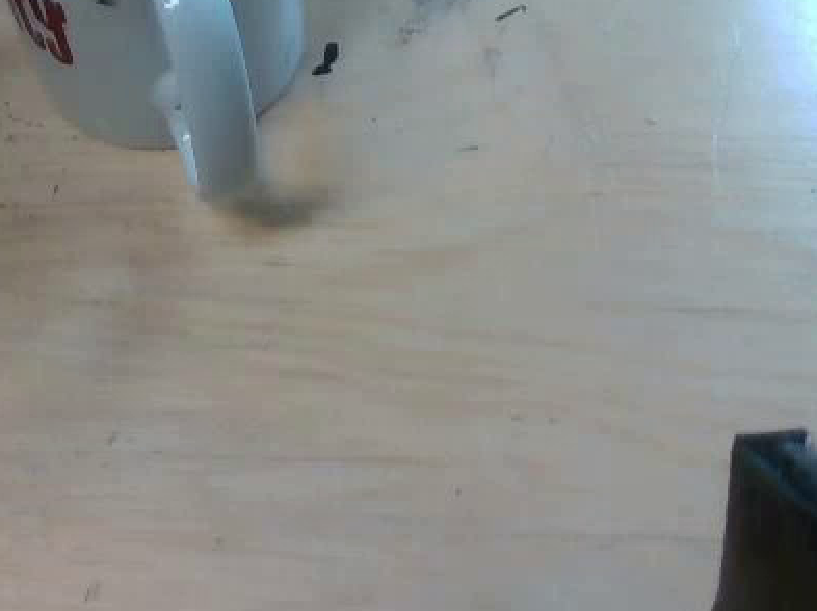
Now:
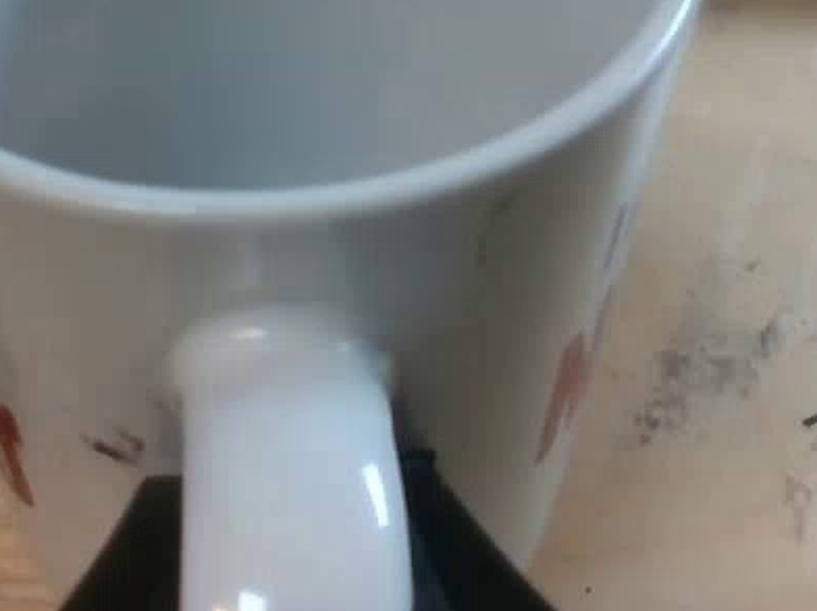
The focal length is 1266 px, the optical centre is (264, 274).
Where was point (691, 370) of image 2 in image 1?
[431, 1]
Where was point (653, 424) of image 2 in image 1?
[410, 32]
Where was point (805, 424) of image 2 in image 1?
[497, 20]
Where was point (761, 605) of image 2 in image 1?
[471, 112]
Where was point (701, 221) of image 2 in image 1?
out of view
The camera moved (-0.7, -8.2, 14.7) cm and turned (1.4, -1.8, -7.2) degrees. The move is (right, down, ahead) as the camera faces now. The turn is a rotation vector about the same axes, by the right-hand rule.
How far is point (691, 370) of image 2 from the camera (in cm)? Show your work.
In image 1: (431, 1)
Lens distortion: small
Without the rotation = (431, 1) rotated by (-1.4, 1.8, 7.2) degrees = (502, 57)
Disparity in y = 57 - 370 = -313 px
Pixels from centre = 57 - 274 = -217 px
Depth = (focal length * move down - pixels from centre * move ahead) / disparity = (1266 * (-8.2) - (-217) * 14.7) / (-313) = (-10381.2 - (-3189.9)) / (-313) = -7191.3 / (-313) = 23.0 cm
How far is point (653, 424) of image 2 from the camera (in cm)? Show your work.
In image 1: (410, 32)
Lens distortion: small
Without the rotation = (410, 32) rotated by (-1.4, 1.8, 7.2) degrees = (477, 86)
Disparity in y = 86 - 424 = -338 px
Pixels from centre = 86 - 274 = -188 px
Depth = (focal length * move down - pixels from centre * move ahead) / disparity = (1266 * (-8.2) - (-188) * 14.7) / (-338) = (-10381.2 - (-2763.6)) / (-338) = -7617.6 / (-338) = 22.5 cm
